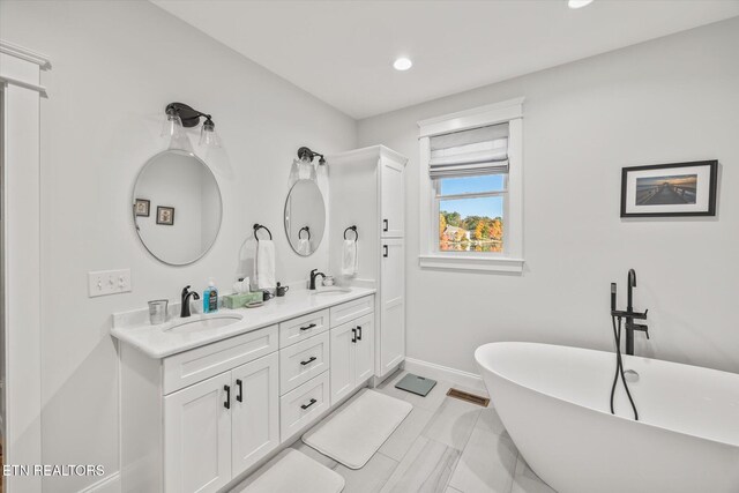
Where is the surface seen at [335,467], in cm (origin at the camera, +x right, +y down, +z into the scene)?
(-20, 133, 178)

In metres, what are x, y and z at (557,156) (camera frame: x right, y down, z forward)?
(1.46, -0.70, 2.31)

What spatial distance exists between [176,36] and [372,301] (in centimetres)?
231

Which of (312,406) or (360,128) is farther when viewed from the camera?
(360,128)

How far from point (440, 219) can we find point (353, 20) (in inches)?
70.7

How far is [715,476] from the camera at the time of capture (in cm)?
118

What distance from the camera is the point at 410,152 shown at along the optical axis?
2.99m

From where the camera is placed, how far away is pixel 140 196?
1643 millimetres

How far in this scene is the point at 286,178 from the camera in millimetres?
2529

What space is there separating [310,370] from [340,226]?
4.52 ft

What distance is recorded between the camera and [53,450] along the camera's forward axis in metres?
1.36

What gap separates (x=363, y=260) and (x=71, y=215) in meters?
1.94

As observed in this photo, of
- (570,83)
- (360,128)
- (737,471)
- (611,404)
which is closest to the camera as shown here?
(737,471)

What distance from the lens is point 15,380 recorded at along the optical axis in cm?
126

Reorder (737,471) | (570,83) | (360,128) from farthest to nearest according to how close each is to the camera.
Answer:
(360,128), (570,83), (737,471)

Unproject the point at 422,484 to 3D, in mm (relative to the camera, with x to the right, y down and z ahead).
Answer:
(295, 1337, 1664)

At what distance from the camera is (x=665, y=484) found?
4.15 ft

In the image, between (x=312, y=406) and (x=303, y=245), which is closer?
(x=312, y=406)

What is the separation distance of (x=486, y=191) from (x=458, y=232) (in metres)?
0.45

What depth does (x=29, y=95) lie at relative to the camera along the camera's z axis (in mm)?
1294

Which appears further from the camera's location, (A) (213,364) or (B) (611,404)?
(B) (611,404)

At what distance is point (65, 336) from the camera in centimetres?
139

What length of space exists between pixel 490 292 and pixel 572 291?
0.60m
